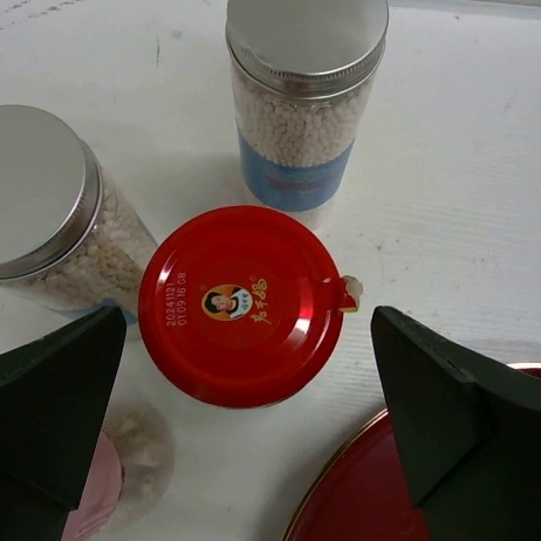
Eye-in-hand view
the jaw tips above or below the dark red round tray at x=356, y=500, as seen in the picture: above
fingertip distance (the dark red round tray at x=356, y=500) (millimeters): 156
